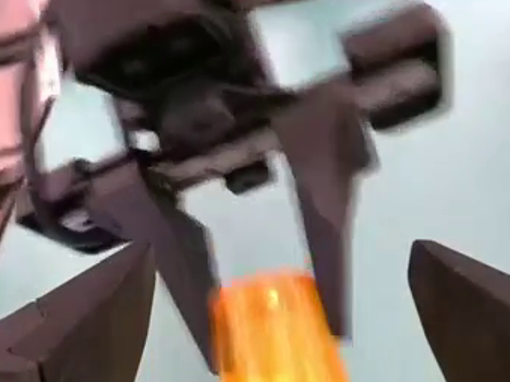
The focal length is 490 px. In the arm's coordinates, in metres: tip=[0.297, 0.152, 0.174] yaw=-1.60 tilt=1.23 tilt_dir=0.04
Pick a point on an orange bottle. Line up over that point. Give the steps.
Orange bottle: pixel (277, 355)
Where the gripper would land: (298, 351)
Error right in the picture ≈ -0.006 m
Error up in the picture ≈ -0.001 m
Picture right, in the arm's axes = (cos(yaw), sin(yaw)) = (cos(-1.60), sin(-1.60)) = (-0.029, -1.000)
Picture up, in the arm's axes = (-sin(yaw), cos(yaw)) = (1.000, -0.029)
Move = error right · picture right + error up · picture up = -0.006 · (-0.029, -1.000) + (-0.001) · (1.000, -0.029) = (-0.001, 0.006) m
Goal = tip + move = (0.297, 0.152) + (-0.001, 0.006) = (0.296, 0.158) m
Distance to move = √((-0.001)² + 0.006²) = 0.006 m
Already lined up (within 0.02 m)? 0.006 < 0.02, so yes
